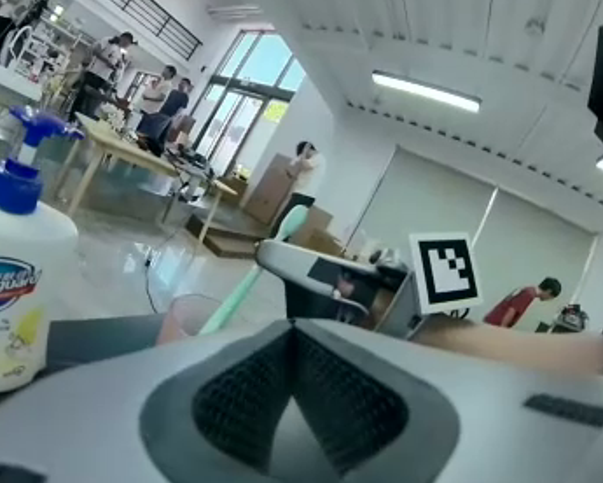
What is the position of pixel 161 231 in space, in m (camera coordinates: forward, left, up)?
(2.336, 1.329, 0.061)

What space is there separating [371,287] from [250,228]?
11.442 ft

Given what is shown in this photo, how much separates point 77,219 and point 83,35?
566.7 cm

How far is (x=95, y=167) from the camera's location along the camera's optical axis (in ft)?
4.106

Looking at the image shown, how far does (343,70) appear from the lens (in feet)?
9.917

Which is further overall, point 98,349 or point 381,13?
point 381,13

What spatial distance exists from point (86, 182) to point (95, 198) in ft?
2.326

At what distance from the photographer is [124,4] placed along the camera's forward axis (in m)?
3.709

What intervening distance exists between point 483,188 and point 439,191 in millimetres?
631

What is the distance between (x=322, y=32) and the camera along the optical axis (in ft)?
7.661

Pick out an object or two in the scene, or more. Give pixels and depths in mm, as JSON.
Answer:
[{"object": "cup", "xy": [187, 314], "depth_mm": 210}]

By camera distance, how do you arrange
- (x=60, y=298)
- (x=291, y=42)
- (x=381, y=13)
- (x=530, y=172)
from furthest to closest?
(x=530, y=172) > (x=291, y=42) > (x=381, y=13) > (x=60, y=298)

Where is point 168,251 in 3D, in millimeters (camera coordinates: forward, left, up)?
(2099, 1119, -107)

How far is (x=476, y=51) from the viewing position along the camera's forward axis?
1624 mm

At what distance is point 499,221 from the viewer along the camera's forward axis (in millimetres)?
3221

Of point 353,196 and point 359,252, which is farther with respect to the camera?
point 353,196

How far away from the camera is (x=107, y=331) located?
237mm

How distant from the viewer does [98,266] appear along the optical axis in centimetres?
134.7
